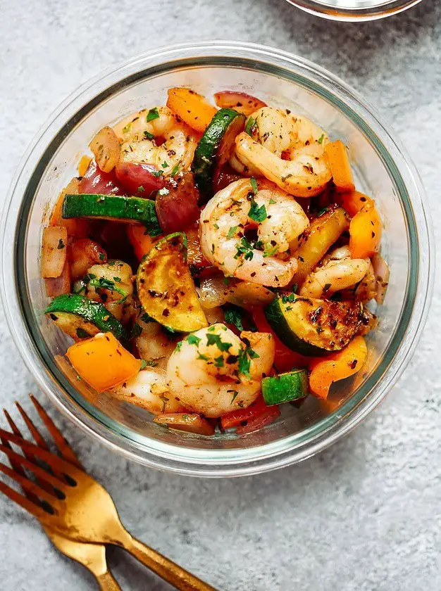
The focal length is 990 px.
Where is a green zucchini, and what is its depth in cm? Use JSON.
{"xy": [170, 286], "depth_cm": 36.6}
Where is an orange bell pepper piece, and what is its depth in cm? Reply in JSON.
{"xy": [103, 361], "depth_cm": 36.1}
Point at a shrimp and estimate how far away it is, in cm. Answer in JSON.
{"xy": [268, 229], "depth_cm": 35.5}
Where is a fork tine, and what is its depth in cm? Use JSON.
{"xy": [25, 453], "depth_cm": 43.3}
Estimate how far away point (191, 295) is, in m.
0.369
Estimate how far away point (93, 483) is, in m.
0.430
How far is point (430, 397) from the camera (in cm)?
43.6
